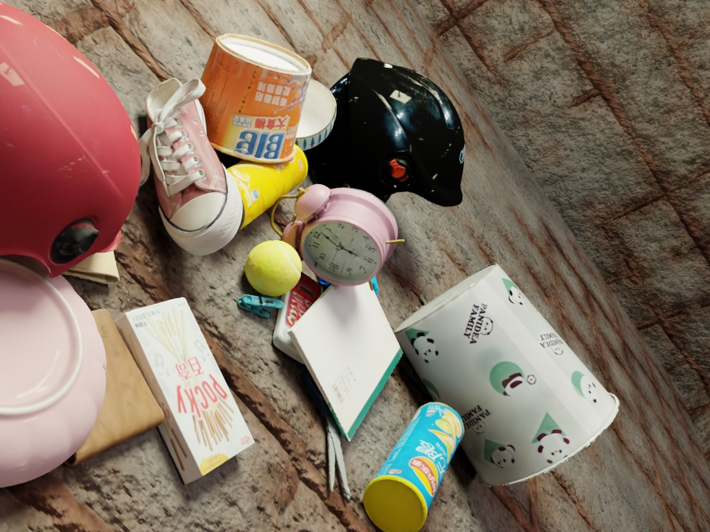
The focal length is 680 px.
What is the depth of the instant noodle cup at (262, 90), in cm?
84.2
